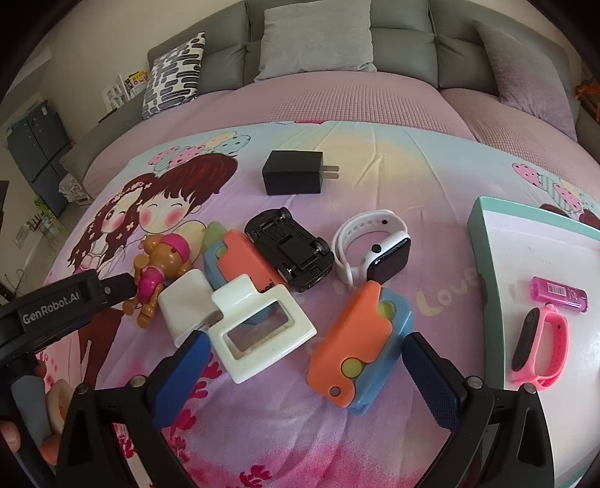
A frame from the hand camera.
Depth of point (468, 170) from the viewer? 7.5 in
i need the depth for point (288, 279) 5.3 in
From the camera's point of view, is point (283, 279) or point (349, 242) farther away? point (349, 242)
